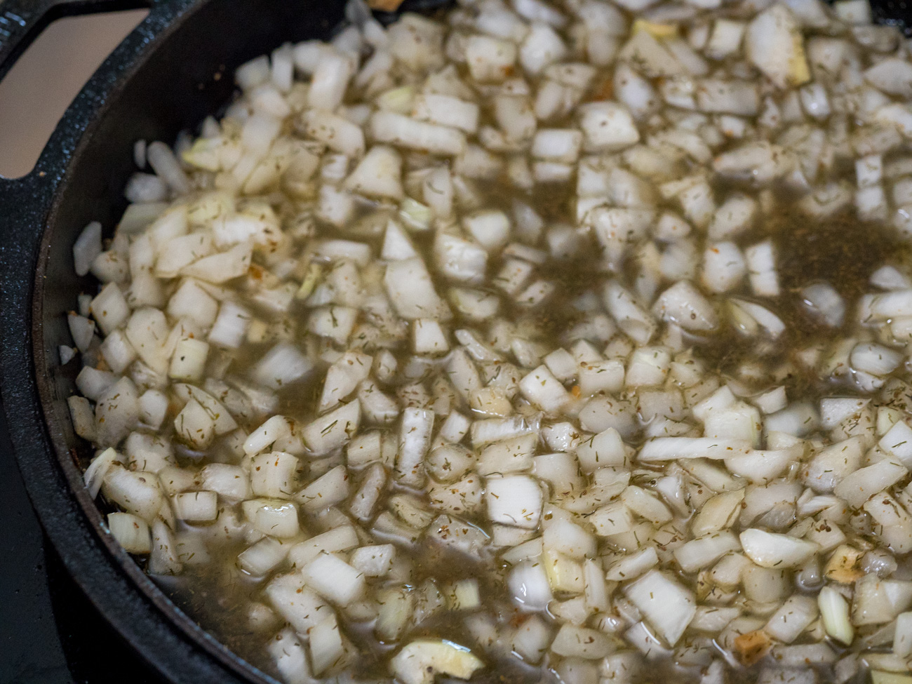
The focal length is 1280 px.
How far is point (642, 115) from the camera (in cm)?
32.8
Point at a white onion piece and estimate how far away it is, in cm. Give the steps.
Position in the image: (776, 549)
Endpoints: (741, 544), (816, 552)
Span in the image = sqrt((816 - 741)^2 + (552 - 544)^2) = 75 px
True span: about 1.5 cm
Distance = focal length * true span / span in the image = 1280 * 1.5 / 75 = 25.6 cm
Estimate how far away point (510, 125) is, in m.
0.325
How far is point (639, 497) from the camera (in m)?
0.260
